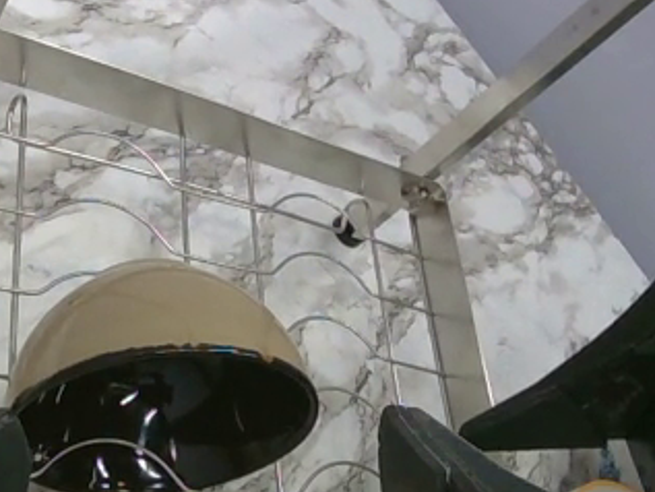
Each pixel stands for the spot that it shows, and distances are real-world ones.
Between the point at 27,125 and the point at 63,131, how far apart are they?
0.064ft

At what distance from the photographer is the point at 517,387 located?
0.572 meters

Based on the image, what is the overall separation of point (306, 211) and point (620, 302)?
0.338 meters

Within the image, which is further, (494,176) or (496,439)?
(494,176)

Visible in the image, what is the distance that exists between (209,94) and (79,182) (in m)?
0.129

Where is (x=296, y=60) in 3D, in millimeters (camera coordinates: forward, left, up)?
(599, 24, 132)

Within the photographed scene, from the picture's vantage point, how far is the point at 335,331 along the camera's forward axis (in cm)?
48.7

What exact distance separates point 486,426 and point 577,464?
0.236m

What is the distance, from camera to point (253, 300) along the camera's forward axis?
0.281 m

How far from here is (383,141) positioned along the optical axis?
61.8 cm

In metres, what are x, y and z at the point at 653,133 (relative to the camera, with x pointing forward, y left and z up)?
(0.766, -0.289, 0.098)

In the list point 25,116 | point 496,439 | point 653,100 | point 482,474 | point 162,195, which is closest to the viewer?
point 482,474

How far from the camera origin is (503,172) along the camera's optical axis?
27.77 inches

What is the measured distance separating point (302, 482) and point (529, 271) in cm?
31.1

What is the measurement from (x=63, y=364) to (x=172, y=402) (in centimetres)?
6.9

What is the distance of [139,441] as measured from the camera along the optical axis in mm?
298

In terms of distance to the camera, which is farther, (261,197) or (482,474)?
(261,197)

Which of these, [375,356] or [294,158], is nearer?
[294,158]

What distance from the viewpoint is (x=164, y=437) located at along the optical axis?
301 millimetres

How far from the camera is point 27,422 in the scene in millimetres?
266

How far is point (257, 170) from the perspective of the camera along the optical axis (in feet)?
1.691

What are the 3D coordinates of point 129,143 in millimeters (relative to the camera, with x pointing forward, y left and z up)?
(457, 113, 58)

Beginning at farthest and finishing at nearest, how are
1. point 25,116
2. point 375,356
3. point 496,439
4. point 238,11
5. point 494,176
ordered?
point 494,176, point 238,11, point 375,356, point 25,116, point 496,439
